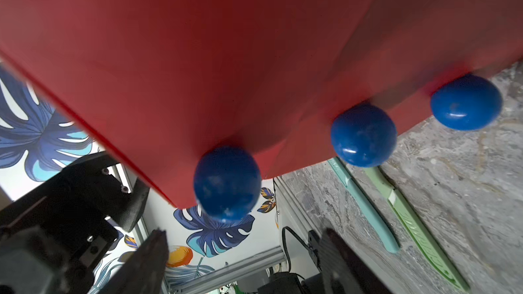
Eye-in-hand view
> If a wipe transition reveals the image starting from the right edge, is the gripper revealed before or after the round blue knob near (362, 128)?
after
> Using clock directions with 12 straight ahead, is the round blue knob nearer 9 o'clock or 3 o'clock for someone behind the camera facing the same way?
3 o'clock
